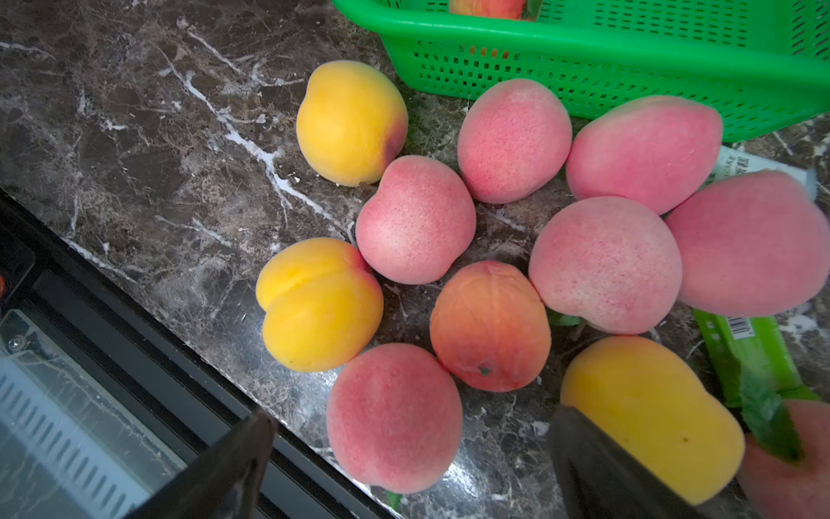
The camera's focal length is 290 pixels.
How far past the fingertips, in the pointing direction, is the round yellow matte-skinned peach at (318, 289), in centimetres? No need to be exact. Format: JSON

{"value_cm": 8}

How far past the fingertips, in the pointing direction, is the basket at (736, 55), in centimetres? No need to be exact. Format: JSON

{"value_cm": 11}

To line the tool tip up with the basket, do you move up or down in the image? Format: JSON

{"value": "up"}

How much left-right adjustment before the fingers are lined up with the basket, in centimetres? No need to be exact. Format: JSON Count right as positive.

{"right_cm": 16}

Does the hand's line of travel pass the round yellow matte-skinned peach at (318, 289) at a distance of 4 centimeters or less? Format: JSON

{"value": false}

